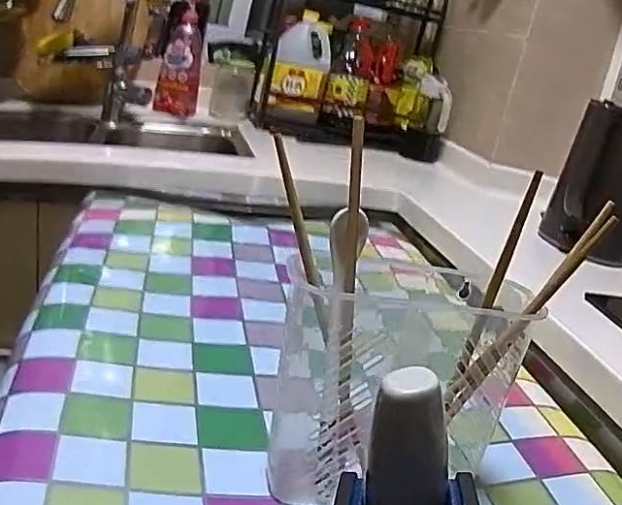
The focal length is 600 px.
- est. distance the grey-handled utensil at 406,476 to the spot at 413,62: 1.392 m.
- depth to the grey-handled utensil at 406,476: 0.104 m.
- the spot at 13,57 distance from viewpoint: 1.239 m.
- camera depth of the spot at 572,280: 0.736 m.
